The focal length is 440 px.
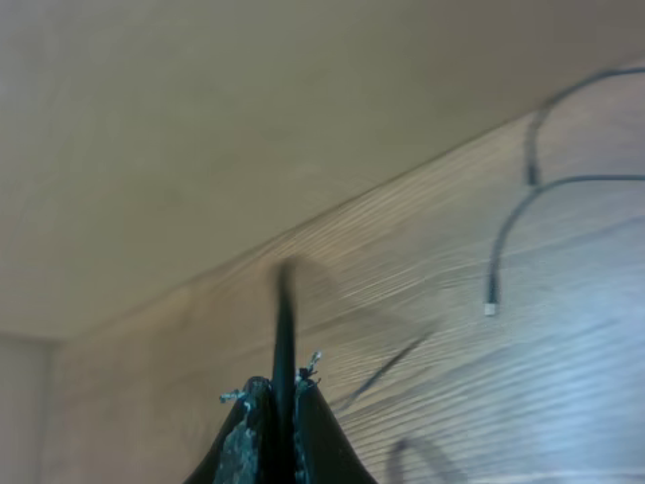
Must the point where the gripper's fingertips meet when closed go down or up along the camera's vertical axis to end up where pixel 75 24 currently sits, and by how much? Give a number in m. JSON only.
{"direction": "up", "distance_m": 0.215}

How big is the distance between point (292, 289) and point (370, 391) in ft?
0.637

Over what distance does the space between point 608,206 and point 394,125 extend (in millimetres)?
240

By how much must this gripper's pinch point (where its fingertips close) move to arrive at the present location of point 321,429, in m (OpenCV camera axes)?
(0.007, -0.005, -0.026)

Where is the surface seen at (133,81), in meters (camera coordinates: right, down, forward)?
(-0.182, -0.154, 0.405)

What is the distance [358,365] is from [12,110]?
0.482 metres

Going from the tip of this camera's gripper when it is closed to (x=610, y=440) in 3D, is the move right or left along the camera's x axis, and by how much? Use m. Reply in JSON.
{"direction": "right", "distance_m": 0.267}

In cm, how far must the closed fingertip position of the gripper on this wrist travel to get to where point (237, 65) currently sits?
38.4

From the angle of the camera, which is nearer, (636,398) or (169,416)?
(636,398)

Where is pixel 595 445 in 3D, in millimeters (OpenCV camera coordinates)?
(250, 187, 416)

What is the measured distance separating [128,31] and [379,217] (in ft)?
1.261

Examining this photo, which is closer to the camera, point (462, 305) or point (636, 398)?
point (636, 398)

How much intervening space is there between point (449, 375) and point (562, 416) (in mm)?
113

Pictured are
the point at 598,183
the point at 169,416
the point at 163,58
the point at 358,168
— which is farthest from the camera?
the point at 169,416

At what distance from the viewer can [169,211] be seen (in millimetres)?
605

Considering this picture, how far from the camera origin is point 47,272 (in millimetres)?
695

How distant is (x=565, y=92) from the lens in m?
0.526

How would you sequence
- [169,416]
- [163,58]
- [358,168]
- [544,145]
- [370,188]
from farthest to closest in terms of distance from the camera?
[169,416], [370,188], [358,168], [544,145], [163,58]

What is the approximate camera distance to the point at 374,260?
0.603 m

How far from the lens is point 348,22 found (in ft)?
1.300

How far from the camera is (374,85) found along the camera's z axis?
1.531 ft

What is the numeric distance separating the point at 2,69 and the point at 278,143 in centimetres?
28.2

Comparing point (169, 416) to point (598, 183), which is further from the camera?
point (169, 416)

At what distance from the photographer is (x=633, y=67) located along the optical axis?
49.5 cm

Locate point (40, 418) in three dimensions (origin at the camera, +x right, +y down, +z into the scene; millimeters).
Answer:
(-651, 410, 960)

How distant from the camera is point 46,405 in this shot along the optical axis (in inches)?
38.19

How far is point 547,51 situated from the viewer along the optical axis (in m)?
0.469
